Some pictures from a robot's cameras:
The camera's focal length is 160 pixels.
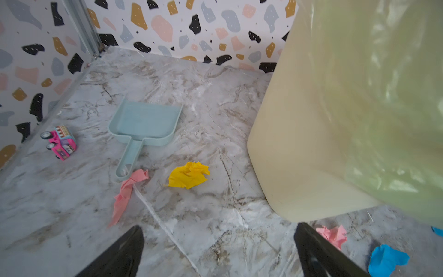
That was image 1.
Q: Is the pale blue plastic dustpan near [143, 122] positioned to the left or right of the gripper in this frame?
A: left
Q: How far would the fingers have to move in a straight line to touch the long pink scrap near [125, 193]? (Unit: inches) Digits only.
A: 8.0
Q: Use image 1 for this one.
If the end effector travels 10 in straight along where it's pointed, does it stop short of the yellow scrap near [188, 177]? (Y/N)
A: N
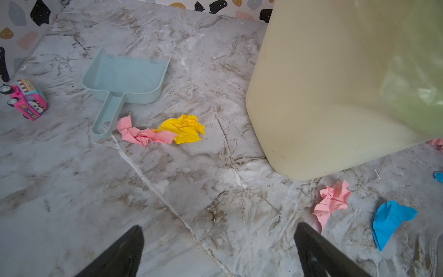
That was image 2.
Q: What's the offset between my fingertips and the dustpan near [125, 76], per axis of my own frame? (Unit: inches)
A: 6.6 to the left, 2.6 up, 9.7 forward
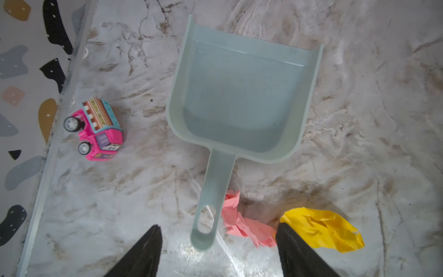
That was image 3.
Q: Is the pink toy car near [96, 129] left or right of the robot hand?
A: left
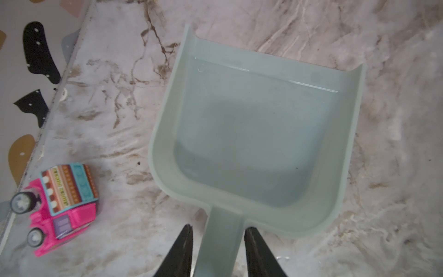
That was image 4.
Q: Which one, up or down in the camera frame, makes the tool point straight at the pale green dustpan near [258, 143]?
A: up
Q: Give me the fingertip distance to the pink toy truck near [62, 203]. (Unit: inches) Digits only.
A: 4.1
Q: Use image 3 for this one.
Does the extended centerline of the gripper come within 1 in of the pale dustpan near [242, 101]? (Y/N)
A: N
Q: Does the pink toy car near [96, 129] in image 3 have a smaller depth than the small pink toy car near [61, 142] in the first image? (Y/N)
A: Y
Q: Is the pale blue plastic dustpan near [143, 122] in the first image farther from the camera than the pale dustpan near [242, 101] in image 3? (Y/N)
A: Y
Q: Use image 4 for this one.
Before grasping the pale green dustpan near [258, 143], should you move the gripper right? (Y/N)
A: Y
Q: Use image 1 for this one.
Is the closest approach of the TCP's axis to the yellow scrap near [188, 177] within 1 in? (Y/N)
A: N
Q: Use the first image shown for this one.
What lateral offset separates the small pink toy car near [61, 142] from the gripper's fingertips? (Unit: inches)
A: 9.9 to the left
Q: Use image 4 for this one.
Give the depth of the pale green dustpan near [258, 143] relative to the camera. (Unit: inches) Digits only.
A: 4.6
